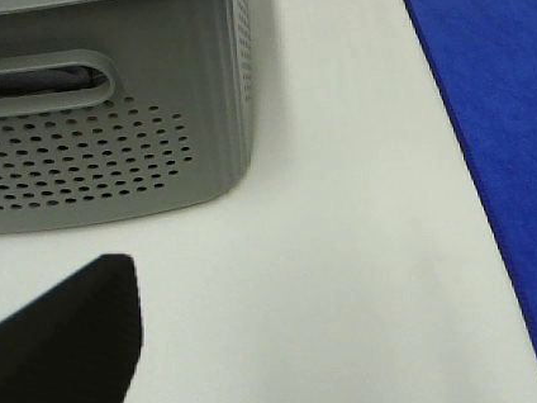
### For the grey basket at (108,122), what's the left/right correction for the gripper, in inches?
5.1in to the left

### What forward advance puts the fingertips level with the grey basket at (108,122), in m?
0.214m

